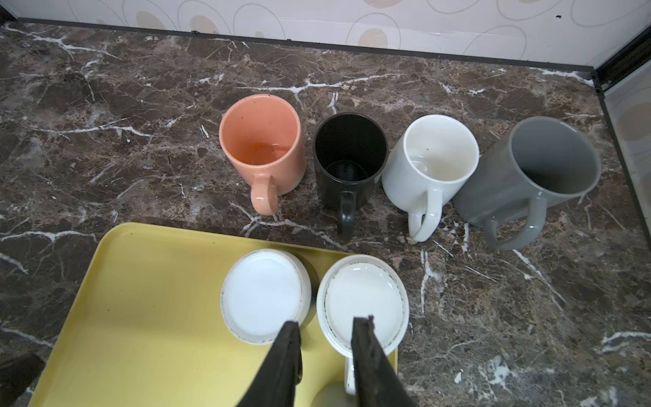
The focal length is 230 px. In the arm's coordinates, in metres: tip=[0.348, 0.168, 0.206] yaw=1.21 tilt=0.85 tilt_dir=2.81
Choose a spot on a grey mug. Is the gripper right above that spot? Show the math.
Grey mug: pixel (539, 168)
Spot straight below the gripper: (327, 314)
Offset right in the image: about 0.242 m
Offset up in the image: about 0.136 m
Image right, in the arm's axes = (cos(yaw), sin(yaw)) = (cos(1.21), sin(1.21)) = (0.353, 0.936)
Image up, in the arm's axes = (-sin(yaw), cos(yaw)) = (-0.936, 0.353)
Move = offset right * image right + offset up * image up = 0.242 * (0.353, 0.936) + 0.136 * (-0.936, 0.353) = (-0.042, 0.275) m
Goal = tip + move = (0.348, 0.168) + (-0.042, 0.275) = (0.306, 0.443) m
Length of the move = sqrt((-0.042)^2 + 0.275^2) = 0.278 m
Lined up (within 0.02 m)? 0.278 >= 0.02, so no
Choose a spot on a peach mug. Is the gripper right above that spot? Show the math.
Peach mug: pixel (261, 140)
Spot straight below the gripper: (327, 314)
Offset right in the image: about -0.087 m
Offset up in the image: about 0.199 m
Image right, in the arm's axes = (cos(yaw), sin(yaw)) = (cos(1.21), sin(1.21)) = (0.353, 0.936)
Image up, in the arm's axes = (-sin(yaw), cos(yaw)) = (-0.936, 0.353)
Move = offset right * image right + offset up * image up = -0.087 * (0.353, 0.936) + 0.199 * (-0.936, 0.353) = (-0.217, -0.011) m
Goal = tip + move = (0.348, 0.168) + (-0.217, -0.011) = (0.131, 0.157) m
Length of the move = sqrt((-0.217)^2 + (-0.011)^2) = 0.217 m
Lined up (within 0.02 m)? 0.217 >= 0.02, so no
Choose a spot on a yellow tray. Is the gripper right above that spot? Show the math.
Yellow tray: pixel (148, 348)
Spot straight below the gripper: (327, 314)
Offset right in the image: about -0.209 m
Offset up in the image: about -0.036 m
Image right, in the arm's axes = (cos(yaw), sin(yaw)) = (cos(1.21), sin(1.21)) = (0.353, 0.936)
Image up, in the arm's axes = (-sin(yaw), cos(yaw)) = (-0.936, 0.353)
Move = offset right * image right + offset up * image up = -0.209 * (0.353, 0.936) + (-0.036) * (-0.936, 0.353) = (-0.040, -0.208) m
Goal = tip + move = (0.348, 0.168) + (-0.040, -0.208) = (0.308, -0.040) m
Length of the move = sqrt((-0.040)^2 + (-0.208)^2) = 0.212 m
Lined up (within 0.02 m)? 0.212 >= 0.02, so no
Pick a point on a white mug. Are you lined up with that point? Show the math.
White mug: pixel (446, 157)
Spot straight below the gripper: (327, 314)
Offset right in the image: about 0.153 m
Offset up in the image: about 0.166 m
Image right, in the arm's axes = (cos(yaw), sin(yaw)) = (cos(1.21), sin(1.21)) = (0.353, 0.936)
Image up, in the arm's axes = (-sin(yaw), cos(yaw)) = (-0.936, 0.353)
Move = offset right * image right + offset up * image up = 0.153 * (0.353, 0.936) + 0.166 * (-0.936, 0.353) = (-0.101, 0.202) m
Goal = tip + move = (0.348, 0.168) + (-0.101, 0.202) = (0.247, 0.370) m
Length of the move = sqrt((-0.101)^2 + 0.202^2) = 0.226 m
Lined up (within 0.02 m)? 0.226 >= 0.02, so no
